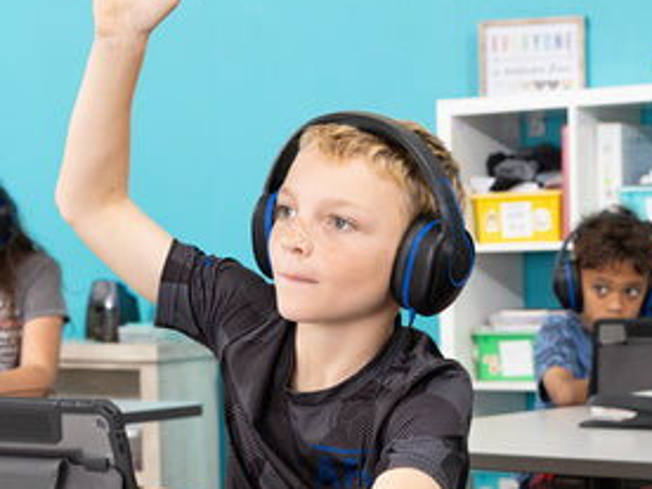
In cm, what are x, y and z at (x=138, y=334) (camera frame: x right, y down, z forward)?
(-58, 28, 495)

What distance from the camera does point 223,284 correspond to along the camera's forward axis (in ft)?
5.98

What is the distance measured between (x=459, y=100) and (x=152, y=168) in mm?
1304

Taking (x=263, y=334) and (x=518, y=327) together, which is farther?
(x=518, y=327)

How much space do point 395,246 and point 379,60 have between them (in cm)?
331

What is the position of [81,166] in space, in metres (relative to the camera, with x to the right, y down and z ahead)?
(-0.26, -0.08, 1.71)

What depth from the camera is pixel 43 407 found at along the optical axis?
4.21ft

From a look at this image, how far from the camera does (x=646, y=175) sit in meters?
4.33

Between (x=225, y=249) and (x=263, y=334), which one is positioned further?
(x=225, y=249)

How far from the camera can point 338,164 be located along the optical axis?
1.68 m

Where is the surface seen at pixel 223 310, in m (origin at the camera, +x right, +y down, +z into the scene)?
(-0.12, 0.07, 1.82)

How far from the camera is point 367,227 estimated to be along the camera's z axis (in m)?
1.66

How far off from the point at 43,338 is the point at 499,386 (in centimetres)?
131

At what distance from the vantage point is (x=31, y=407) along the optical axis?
1.29m

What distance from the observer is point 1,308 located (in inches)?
155

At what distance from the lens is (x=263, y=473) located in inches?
66.9

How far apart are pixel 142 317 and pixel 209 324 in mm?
3496

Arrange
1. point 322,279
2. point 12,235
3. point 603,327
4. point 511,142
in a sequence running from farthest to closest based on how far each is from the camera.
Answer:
point 511,142
point 12,235
point 603,327
point 322,279

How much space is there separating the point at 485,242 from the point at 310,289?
2.90 meters

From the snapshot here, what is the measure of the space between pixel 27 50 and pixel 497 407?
6.92ft

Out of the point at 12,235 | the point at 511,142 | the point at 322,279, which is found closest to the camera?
the point at 322,279

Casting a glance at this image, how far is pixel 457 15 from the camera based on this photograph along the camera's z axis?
480 centimetres
